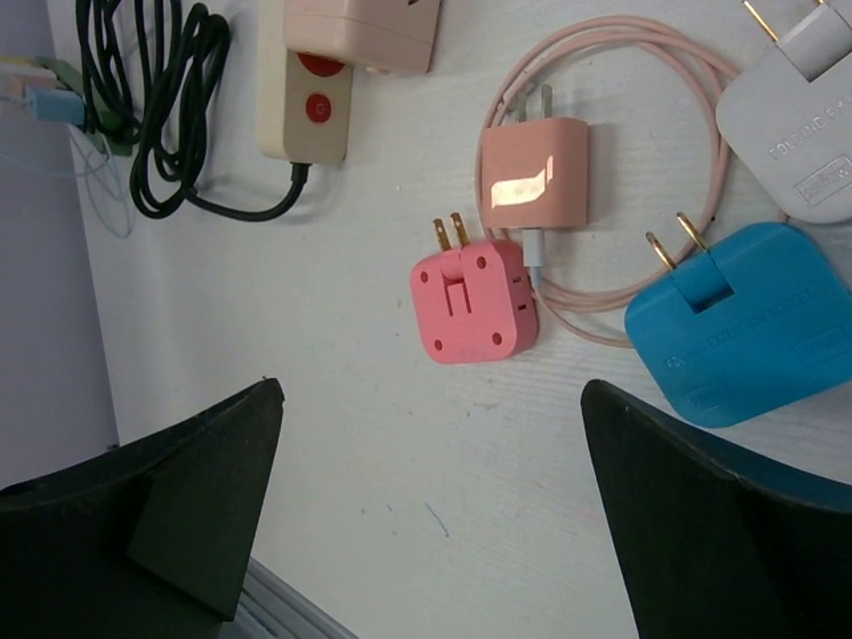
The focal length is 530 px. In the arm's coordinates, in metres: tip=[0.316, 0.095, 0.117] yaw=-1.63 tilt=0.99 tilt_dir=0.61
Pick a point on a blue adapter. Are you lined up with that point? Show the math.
Blue adapter: at (738, 328)
Spot straight below the gripper: (597, 341)
Error right in the picture ≈ 0.055 m
Error up in the picture ≈ 0.013 m
Picture right, in the arm's axes = (cos(yaw), sin(yaw)) = (cos(-1.63), sin(-1.63)) = (-0.059, -0.998)
Picture up, in the arm's axes = (-sin(yaw), cos(yaw)) = (0.998, -0.059)
Move = error right * picture right + error up * picture up = 0.055 * (-0.059, -0.998) + 0.013 * (0.998, -0.059) = (0.010, -0.056) m
Goal = tip + move = (0.316, 0.095) + (0.010, -0.056) = (0.326, 0.039) m
Length of the move = sqrt(0.010^2 + (-0.056)^2) = 0.057 m
Lined up (within 0.02 m)? 0.057 >= 0.02, so no
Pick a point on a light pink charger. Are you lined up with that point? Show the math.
Light pink charger: at (533, 172)
Spot straight below the gripper: (597, 341)
Error right in the picture ≈ -0.020 m
Error up in the picture ≈ 0.069 m
Picture right, in the arm's axes = (cos(yaw), sin(yaw)) = (cos(-1.63), sin(-1.63)) = (-0.059, -0.998)
Picture up, in the arm's axes = (-sin(yaw), cos(yaw)) = (0.998, -0.059)
Move = error right * picture right + error up * picture up = -0.020 * (-0.059, -0.998) + 0.069 * (0.998, -0.059) = (0.070, 0.016) m
Goal = tip + move = (0.316, 0.095) + (0.070, 0.016) = (0.386, 0.111) m
Length of the move = sqrt(0.070^2 + 0.016^2) = 0.072 m
Lined up (within 0.02 m)? 0.072 >= 0.02, so no
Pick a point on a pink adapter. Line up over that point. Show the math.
Pink adapter: at (474, 300)
Spot straight below the gripper: (597, 341)
Error right in the picture ≈ -0.057 m
Error up in the picture ≈ 0.014 m
Picture right, in the arm's axes = (cos(yaw), sin(yaw)) = (cos(-1.63), sin(-1.63)) = (-0.059, -0.998)
Picture up, in the arm's axes = (-sin(yaw), cos(yaw)) = (0.998, -0.059)
Move = error right * picture right + error up * picture up = -0.057 * (-0.059, -0.998) + 0.014 * (0.998, -0.059) = (0.017, 0.056) m
Goal = tip + move = (0.316, 0.095) + (0.017, 0.056) = (0.333, 0.151) m
Length of the move = sqrt(0.017^2 + 0.056^2) = 0.059 m
Lined up before moving (within 0.02 m)? 0.059 >= 0.02, so no
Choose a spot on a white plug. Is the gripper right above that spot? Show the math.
White plug: at (792, 113)
Spot straight below the gripper: (597, 341)
Error right in the picture ≈ 0.065 m
Error up in the picture ≈ 0.079 m
Picture right, in the arm's axes = (cos(yaw), sin(yaw)) = (cos(-1.63), sin(-1.63)) = (-0.059, -0.998)
Picture up, in the arm's axes = (-sin(yaw), cos(yaw)) = (0.998, -0.059)
Move = error right * picture right + error up * picture up = 0.065 * (-0.059, -0.998) + 0.079 * (0.998, -0.059) = (0.075, -0.070) m
Goal = tip + move = (0.316, 0.095) + (0.075, -0.070) = (0.391, 0.025) m
Length of the move = sqrt(0.075^2 + (-0.070)^2) = 0.103 m
Lined up (within 0.02 m)? 0.103 >= 0.02, so no
